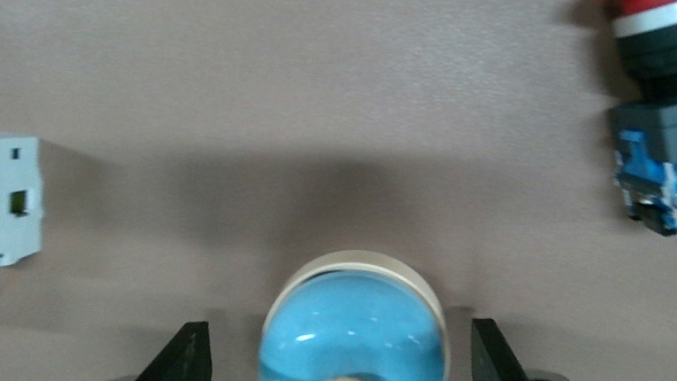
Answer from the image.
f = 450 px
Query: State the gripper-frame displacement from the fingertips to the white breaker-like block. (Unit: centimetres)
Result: Travel 10.9 cm to the left, 5.5 cm up and 0.6 cm back.
